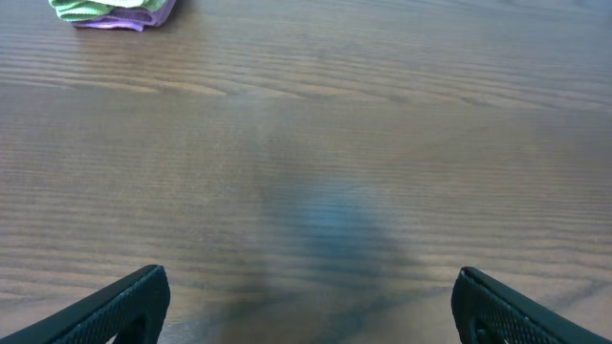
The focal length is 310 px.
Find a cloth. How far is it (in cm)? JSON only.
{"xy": [126, 18], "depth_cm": 32.2}
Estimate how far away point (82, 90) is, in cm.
28.0
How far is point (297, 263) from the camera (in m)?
0.207
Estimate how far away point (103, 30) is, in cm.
33.5
